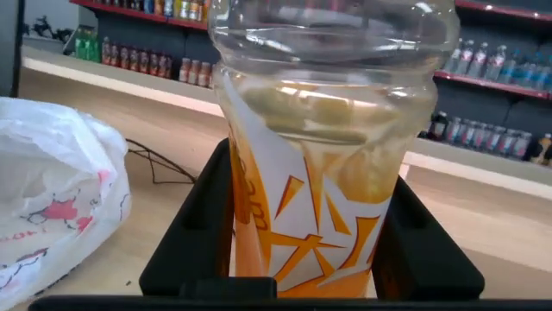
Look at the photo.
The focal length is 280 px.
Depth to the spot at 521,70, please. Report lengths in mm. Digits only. 1413
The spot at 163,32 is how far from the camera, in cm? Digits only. 169
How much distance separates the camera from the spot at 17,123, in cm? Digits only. 36
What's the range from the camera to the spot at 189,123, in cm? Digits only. 56
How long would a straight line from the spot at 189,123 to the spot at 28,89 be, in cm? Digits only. 37
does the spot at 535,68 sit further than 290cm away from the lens No
